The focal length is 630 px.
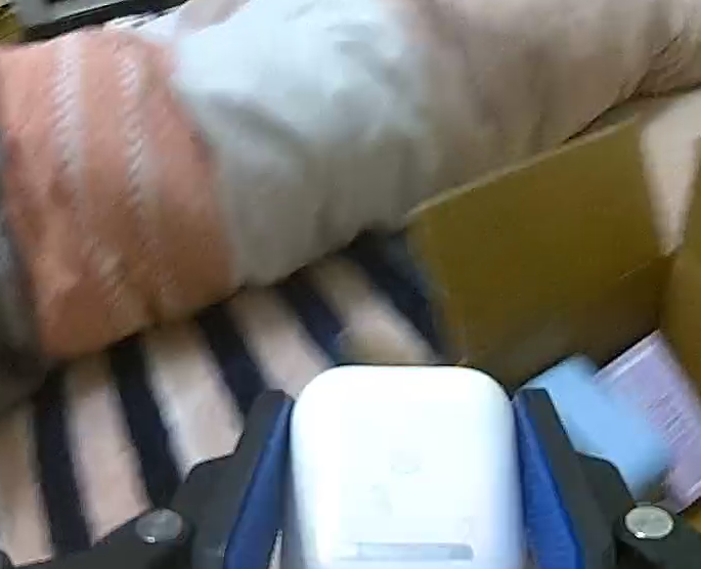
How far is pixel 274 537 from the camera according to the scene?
0.321 ft

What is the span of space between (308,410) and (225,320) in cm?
36.1

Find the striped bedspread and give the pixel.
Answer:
(78, 471)

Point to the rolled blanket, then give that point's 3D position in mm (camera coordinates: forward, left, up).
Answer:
(97, 174), at (352, 154, 64)

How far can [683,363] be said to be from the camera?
0.301 m

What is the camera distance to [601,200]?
0.268 metres

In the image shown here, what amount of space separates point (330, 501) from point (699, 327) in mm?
256

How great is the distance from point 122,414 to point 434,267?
25.9 cm

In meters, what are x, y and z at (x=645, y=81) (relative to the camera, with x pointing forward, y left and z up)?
(0.481, -0.256, 0.175)

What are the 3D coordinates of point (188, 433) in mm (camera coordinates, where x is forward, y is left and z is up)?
(381, 103, -95)

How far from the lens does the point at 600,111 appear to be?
0.455m

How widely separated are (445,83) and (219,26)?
0.164 m

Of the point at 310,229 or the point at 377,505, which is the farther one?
the point at 310,229

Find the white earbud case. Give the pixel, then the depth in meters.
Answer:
(405,507), 0.100 meters

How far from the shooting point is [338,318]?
451 mm

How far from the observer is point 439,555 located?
95 millimetres

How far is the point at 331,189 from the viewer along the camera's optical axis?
0.399 metres

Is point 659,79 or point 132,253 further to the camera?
point 659,79

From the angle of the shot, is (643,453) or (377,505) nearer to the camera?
(377,505)

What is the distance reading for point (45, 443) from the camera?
380 mm
